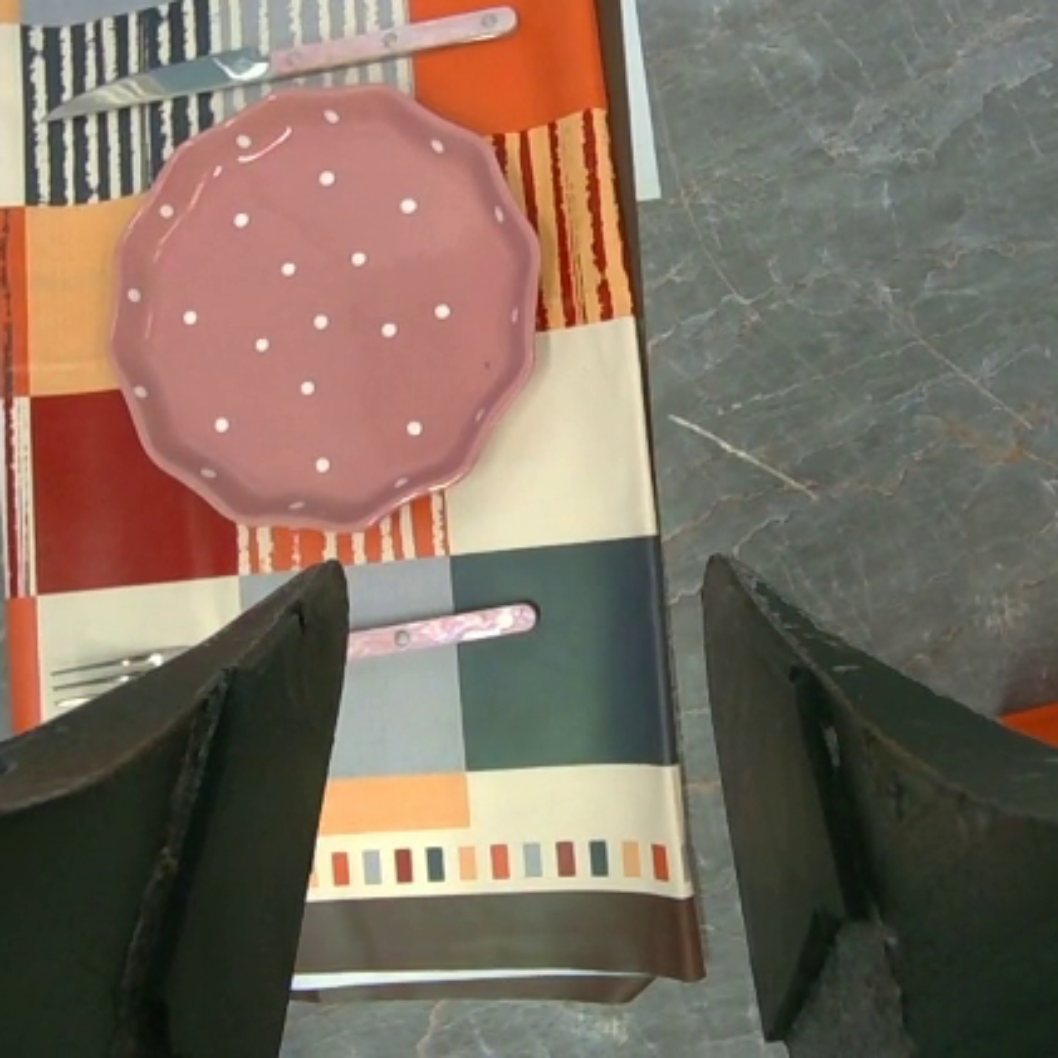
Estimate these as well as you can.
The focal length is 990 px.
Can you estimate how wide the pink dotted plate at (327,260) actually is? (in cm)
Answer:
approximately 19.1 centimetres
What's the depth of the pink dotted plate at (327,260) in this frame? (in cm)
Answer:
approximately 43.8 centimetres
